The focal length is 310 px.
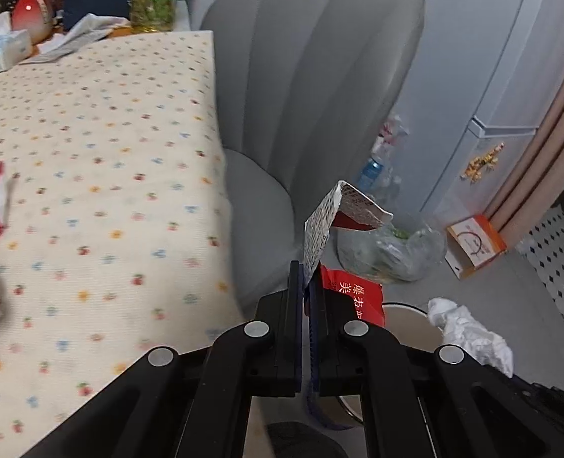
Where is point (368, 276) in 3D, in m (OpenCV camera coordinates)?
(0.294, 0.166, 1.018)

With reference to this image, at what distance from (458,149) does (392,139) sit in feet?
0.940

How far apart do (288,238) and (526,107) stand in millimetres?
862

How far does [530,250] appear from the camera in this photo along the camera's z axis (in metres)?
1.218

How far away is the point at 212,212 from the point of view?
0.210 meters

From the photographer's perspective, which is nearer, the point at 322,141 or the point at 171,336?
the point at 171,336

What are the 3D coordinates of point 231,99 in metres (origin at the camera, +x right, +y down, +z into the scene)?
(-0.114, -0.283, 0.627)

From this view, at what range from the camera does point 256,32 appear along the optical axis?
0.533 meters

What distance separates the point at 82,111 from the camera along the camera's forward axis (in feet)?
0.845

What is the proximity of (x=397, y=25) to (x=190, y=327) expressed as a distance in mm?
437

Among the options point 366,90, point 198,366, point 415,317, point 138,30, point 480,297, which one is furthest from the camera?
point 480,297

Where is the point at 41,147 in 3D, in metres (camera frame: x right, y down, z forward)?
(-0.230, -0.067, 0.217)

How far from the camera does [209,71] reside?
364 mm

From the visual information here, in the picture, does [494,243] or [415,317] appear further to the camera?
[494,243]

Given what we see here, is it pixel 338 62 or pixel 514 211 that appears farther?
pixel 514 211

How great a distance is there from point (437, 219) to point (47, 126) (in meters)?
1.136

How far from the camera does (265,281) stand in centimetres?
51.3

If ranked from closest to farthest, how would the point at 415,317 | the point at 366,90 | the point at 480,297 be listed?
the point at 366,90 → the point at 415,317 → the point at 480,297

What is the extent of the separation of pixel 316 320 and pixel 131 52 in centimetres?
45.3

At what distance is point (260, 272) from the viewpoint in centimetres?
51.9

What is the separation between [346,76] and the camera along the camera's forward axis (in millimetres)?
432

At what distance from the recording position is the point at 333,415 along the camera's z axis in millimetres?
582

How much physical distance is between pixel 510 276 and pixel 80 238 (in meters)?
1.513
